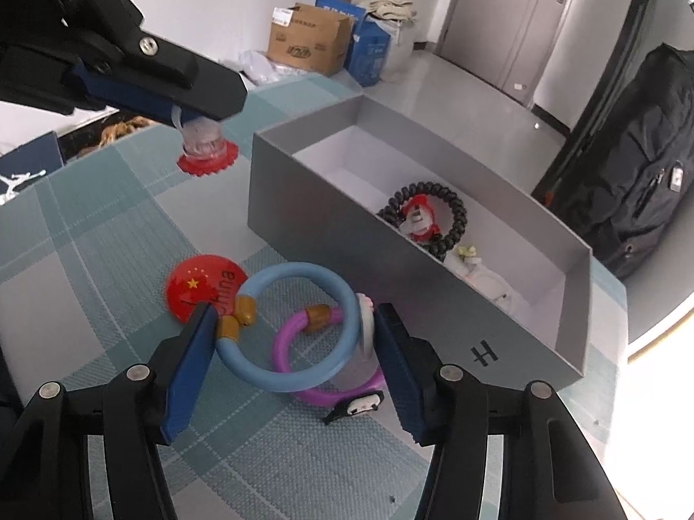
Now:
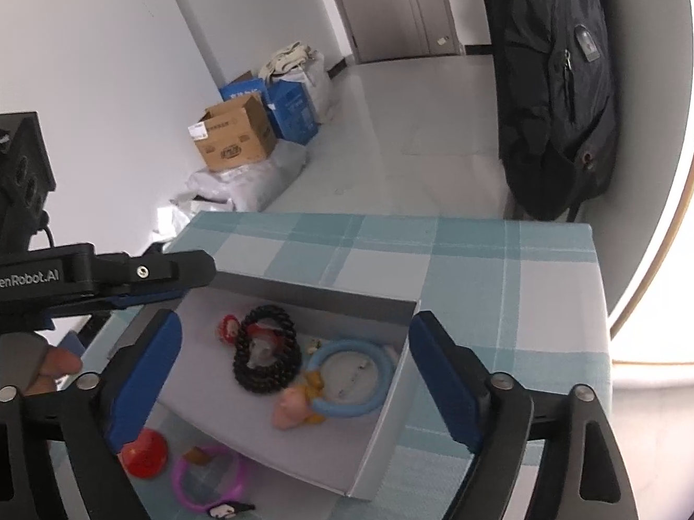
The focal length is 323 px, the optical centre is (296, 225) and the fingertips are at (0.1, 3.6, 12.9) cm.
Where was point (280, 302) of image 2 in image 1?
[459, 189]
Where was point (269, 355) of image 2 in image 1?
[428, 234]
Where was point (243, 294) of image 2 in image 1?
[413, 159]
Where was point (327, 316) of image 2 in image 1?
[497, 229]
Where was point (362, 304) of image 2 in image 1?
[540, 229]
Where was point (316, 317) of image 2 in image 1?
[488, 222]
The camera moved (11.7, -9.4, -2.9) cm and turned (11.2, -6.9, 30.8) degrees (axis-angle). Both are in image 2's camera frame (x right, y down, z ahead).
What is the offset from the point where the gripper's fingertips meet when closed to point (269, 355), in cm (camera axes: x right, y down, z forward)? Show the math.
In image 1: (428, 234)
Lens distortion: small
Without the rotation = (428, 234) rotated by (-11.2, 6.9, -30.8) degrees = (477, 213)
Shift in x = 477 - 269 = 208 px
Pixels from centre = 477 - 296 = 181 px
Depth = (focal length * move right - pixels from centre * move ahead) / shift = (323 * 11.7 - 181 * (-2.9)) / 208 = (3779.1 - (-524.9)) / 208 = 4304 / 208 = 20.7 cm
Right of the camera ≈ -1.9 cm
Down from the camera ≈ 8.9 cm
From the fingertips = (right, down, depth) - fingertips = (-1.9, 8.9, 20.7) - (0.1, 3.6, 12.9) = (-2.0, 5.3, 7.8) cm
Between the fingers? no
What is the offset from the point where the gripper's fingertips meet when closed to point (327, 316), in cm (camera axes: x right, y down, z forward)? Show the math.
In image 1: (497, 229)
Lens distortion: too large to triangulate
Depth by eye ≈ 18.9 cm
Right of the camera ≈ 1.9 cm
Down from the camera ≈ 5.5 cm
From the fingertips = (right, down, depth) - fingertips = (1.9, 5.5, 18.9) - (0.1, 3.6, 12.9) = (1.8, 1.9, 6.0) cm
Between the fingers? no
